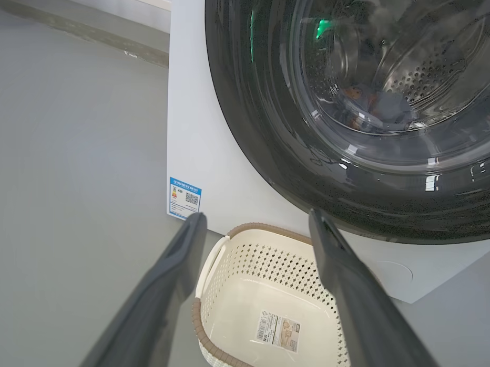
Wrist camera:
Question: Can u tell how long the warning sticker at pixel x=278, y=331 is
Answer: roughly 7.5 cm

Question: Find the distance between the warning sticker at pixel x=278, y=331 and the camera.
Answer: roughly 45.5 cm

